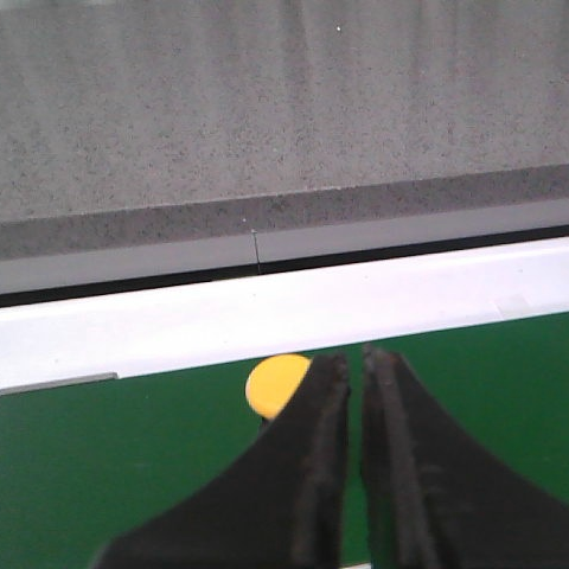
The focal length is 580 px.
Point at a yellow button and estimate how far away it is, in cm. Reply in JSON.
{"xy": [274, 379], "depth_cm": 34.2}
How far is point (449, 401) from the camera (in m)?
0.37
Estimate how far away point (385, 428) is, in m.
0.09
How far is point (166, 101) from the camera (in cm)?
66.3
